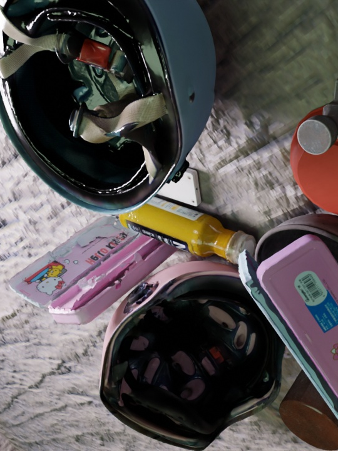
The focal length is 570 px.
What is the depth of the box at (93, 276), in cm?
77.6
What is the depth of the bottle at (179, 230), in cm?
73.7
